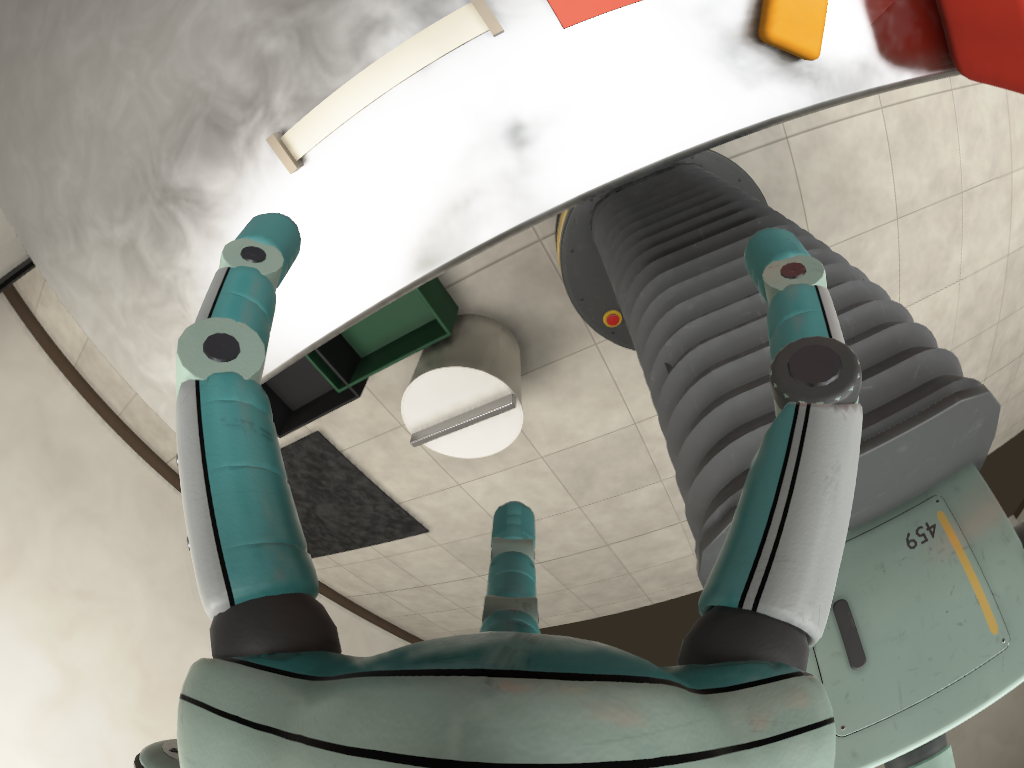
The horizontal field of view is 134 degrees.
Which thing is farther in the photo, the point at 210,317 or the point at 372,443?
the point at 372,443

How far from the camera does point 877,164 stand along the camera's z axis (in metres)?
0.92

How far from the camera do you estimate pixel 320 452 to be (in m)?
1.76

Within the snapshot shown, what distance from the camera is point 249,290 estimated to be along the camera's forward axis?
0.08m

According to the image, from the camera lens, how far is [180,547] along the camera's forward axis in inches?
72.84

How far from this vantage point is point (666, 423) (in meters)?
0.44

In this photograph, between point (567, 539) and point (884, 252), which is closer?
point (884, 252)

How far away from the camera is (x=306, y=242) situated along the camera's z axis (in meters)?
0.33

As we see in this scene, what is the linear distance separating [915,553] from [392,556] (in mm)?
2484

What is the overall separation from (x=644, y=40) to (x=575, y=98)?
0.07 metres

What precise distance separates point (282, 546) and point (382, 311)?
1.35 m

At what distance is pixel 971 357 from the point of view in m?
1.32

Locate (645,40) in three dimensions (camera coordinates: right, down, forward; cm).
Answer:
(9.1, -23.5, 22.5)

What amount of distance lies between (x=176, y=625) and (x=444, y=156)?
8.655 ft

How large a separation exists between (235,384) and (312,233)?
1.022 feet

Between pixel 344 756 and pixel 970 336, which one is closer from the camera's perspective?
pixel 344 756

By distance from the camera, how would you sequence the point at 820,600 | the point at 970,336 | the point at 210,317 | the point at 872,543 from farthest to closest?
the point at 970,336 → the point at 872,543 → the point at 210,317 → the point at 820,600

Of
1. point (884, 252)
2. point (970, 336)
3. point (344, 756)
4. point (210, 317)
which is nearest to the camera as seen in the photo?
point (344, 756)

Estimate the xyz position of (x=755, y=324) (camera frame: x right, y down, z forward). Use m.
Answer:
(0.234, -0.057, 0.374)

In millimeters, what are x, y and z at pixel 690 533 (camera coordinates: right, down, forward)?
(950, 796, 2105)

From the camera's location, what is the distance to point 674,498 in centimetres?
190.7

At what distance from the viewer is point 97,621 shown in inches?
47.40

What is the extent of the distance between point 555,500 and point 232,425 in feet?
6.39
